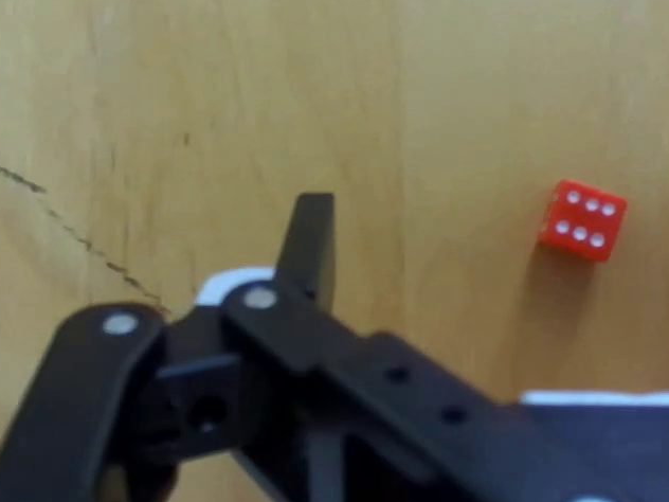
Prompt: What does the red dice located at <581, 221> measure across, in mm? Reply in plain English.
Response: In reality, the red dice located at <581, 221> is 17mm wide.

